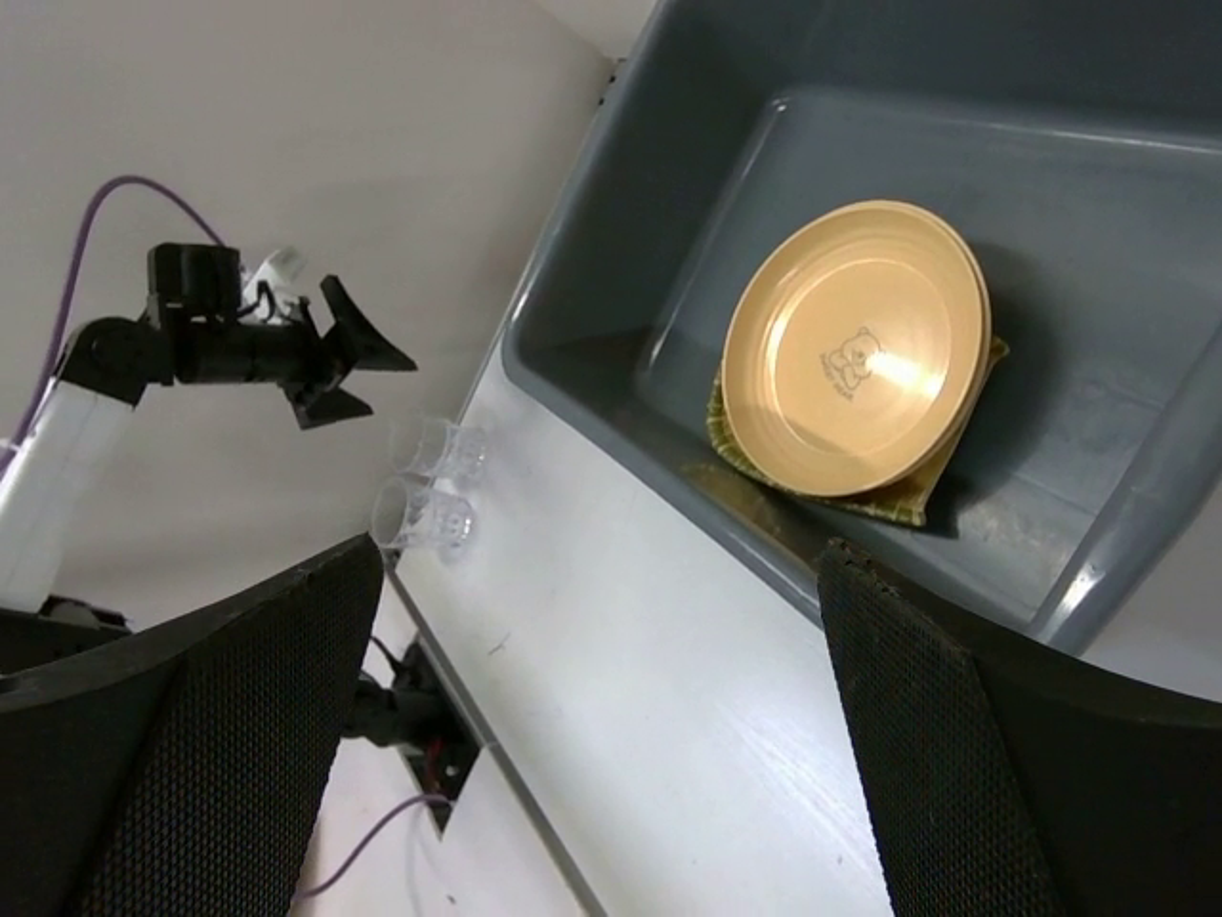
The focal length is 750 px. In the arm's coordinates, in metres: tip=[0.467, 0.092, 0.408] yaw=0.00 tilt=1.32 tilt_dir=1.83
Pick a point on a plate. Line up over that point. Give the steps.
Plate: pixel (860, 342)
Going straight down, the gripper lands at: (1107, 660)
Offset right in the picture ≈ -0.102 m
Offset up in the picture ≈ 0.213 m
Picture right, in the arm's axes = (cos(yaw), sin(yaw)) = (cos(0.00), sin(0.00)) = (1.000, 0.000)
Picture up, in the arm's axes = (-sin(yaw), cos(yaw)) = (0.000, 1.000)
Move = offset right * picture right + offset up * picture up = -0.102 * (1.000, 0.000) + 0.213 * (0.000, 1.000) = (-0.102, 0.213) m
New position = tip + move = (0.467, 0.092) + (-0.102, 0.213) = (0.365, 0.305) m
Distance to move = sqrt((-0.102)^2 + 0.213^2) = 0.236 m
Already lined up (within 0.02 m)? 0.236 >= 0.02, so no
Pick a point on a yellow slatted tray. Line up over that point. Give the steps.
Yellow slatted tray: pixel (900, 503)
Going straight down, the gripper lands at: (1107, 660)
Offset right in the picture ≈ -0.095 m
Offset up in the picture ≈ 0.101 m
Picture right, in the arm's axes = (cos(yaw), sin(yaw)) = (cos(0.00), sin(0.00)) = (1.000, 0.000)
Picture up, in the arm's axes = (-sin(yaw), cos(yaw)) = (0.000, 1.000)
Move = offset right * picture right + offset up * picture up = -0.095 * (1.000, 0.000) + 0.101 * (0.000, 1.000) = (-0.095, 0.101) m
New position = tip + move = (0.467, 0.092) + (-0.095, 0.101) = (0.372, 0.193) m
Distance to move = sqrt((-0.095)^2 + 0.101^2) = 0.139 m
Already lined up (within 0.02 m)? 0.139 >= 0.02, so no
